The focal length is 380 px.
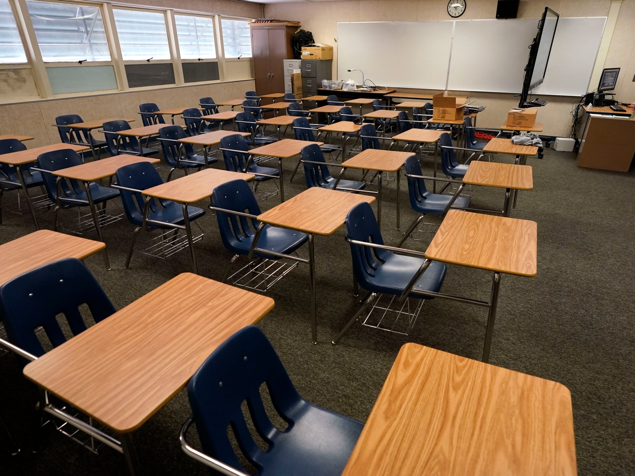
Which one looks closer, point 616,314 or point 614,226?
point 616,314

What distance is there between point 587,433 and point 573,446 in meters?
1.23

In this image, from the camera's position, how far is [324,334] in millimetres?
2567

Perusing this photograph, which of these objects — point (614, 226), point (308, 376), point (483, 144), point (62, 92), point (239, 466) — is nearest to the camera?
point (239, 466)

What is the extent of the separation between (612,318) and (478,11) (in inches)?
298

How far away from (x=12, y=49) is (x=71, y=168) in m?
4.07

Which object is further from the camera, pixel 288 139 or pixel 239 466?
pixel 288 139

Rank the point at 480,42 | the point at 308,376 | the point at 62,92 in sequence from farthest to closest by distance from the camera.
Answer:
the point at 480,42 > the point at 62,92 > the point at 308,376

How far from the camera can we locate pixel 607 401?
1986 millimetres

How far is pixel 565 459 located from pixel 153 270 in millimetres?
3203

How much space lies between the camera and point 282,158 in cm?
385

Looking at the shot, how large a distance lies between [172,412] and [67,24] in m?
7.24

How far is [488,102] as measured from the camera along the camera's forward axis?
8.37 metres

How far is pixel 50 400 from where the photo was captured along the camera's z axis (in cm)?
168

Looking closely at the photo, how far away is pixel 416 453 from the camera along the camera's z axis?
3.11 feet

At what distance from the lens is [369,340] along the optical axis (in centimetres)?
249

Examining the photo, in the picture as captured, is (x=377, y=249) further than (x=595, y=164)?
No

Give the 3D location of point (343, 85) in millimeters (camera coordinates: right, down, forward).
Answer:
(656, -3714, 9267)

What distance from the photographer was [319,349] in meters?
2.44

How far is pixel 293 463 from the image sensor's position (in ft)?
4.12

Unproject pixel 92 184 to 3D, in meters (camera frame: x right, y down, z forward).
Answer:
(-2.31, -0.55, 4.08)

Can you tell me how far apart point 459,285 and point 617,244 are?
196 cm

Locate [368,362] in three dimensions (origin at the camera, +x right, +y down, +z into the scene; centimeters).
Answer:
(31, 76, 231)
